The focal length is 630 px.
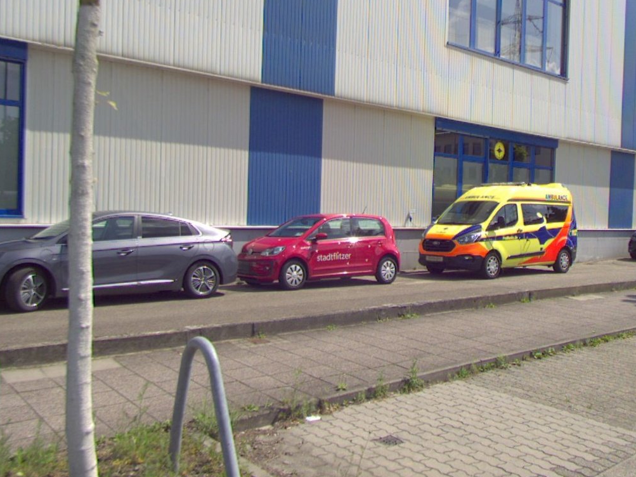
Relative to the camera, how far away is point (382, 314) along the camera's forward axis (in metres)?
7.81

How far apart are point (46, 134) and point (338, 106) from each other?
21.9 ft

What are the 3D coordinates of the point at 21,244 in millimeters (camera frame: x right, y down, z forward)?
(-4248, 75, 9348)

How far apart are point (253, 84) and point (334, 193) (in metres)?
3.20

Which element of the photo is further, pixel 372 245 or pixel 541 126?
pixel 541 126

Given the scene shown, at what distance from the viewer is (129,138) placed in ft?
39.8

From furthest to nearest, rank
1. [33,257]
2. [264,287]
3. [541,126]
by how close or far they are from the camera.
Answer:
1. [541,126]
2. [264,287]
3. [33,257]

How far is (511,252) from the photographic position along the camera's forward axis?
15.4 meters

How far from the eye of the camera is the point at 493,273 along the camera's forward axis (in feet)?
49.0

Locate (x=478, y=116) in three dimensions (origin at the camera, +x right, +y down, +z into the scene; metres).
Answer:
(4.63, -3.38, 17.79)

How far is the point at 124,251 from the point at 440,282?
686cm

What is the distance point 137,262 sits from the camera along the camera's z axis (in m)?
10.1

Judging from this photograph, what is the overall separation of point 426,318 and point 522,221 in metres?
8.87

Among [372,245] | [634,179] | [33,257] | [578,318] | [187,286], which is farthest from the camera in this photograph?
[634,179]

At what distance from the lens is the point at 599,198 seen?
22.8 m

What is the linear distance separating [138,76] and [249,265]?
13.4ft

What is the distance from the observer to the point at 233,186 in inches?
533

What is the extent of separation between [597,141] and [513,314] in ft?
51.7

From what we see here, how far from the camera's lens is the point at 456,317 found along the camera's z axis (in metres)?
8.07

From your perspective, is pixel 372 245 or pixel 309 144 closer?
pixel 372 245

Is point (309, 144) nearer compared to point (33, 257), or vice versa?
point (33, 257)

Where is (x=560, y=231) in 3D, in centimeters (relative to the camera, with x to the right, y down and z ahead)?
(663, -18, 1684)

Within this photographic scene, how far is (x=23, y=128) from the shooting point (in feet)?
36.3
